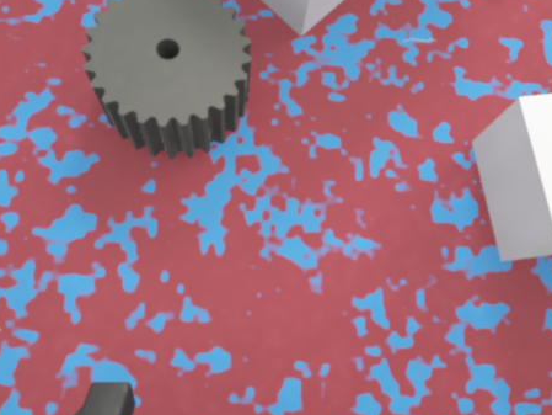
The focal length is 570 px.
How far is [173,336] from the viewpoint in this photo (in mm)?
151

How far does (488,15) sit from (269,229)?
0.10 m

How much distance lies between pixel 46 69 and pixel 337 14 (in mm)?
91

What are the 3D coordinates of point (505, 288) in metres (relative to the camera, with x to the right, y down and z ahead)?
(0.066, 0.023, 0.162)

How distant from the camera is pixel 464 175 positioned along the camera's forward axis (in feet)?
0.56

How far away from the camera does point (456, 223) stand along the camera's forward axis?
166mm

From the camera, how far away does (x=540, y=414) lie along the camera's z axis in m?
0.15

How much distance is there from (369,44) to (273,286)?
0.271 ft

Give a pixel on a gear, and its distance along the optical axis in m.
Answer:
[177, 81], 0.146 m

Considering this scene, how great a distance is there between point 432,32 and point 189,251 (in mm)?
105

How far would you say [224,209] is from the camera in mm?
162

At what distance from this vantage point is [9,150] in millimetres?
162

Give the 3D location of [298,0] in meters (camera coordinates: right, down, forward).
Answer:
(0.006, -0.060, 0.166)

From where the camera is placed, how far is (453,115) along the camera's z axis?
0.18 meters

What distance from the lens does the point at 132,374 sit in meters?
0.15
